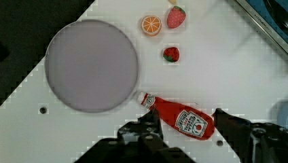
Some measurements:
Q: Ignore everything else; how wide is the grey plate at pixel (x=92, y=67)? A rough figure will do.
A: Around 9 inches.
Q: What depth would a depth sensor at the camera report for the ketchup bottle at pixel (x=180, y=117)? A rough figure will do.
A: Around 21 inches.
